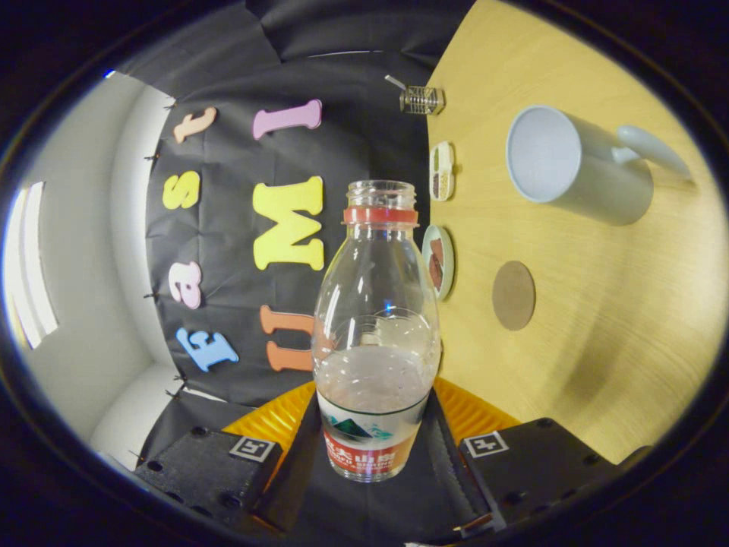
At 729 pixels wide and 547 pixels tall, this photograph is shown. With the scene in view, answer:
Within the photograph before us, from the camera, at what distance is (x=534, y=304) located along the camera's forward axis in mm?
245

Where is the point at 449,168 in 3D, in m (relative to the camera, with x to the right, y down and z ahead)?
(0.189, -0.270, 0.475)

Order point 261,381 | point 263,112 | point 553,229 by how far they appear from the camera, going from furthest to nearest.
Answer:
point 261,381, point 263,112, point 553,229

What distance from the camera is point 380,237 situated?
94mm

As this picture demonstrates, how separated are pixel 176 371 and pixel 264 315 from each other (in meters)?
0.849

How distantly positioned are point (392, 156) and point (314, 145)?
0.278 m

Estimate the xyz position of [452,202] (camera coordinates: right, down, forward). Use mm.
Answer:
(201, -187, 511)

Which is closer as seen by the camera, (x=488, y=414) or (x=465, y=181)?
(x=488, y=414)

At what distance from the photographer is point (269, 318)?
894 millimetres

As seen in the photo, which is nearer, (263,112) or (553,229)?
(553,229)

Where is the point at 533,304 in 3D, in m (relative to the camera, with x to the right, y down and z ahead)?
(0.208, 0.043, 0.247)

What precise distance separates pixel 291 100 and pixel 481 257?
0.931 m

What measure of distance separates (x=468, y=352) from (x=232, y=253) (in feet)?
2.849

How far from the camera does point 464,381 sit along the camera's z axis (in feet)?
1.391

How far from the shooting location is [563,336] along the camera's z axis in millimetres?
186

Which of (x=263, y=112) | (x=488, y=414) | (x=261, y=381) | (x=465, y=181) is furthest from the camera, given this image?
(x=261, y=381)

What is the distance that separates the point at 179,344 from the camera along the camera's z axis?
0.940 metres

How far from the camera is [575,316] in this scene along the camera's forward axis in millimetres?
171

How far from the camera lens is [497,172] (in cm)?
31.2

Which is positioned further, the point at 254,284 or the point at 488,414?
the point at 254,284

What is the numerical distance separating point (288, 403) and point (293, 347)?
89.1 centimetres

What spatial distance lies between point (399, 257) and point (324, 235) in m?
0.750

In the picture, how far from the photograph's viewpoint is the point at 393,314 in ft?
0.298
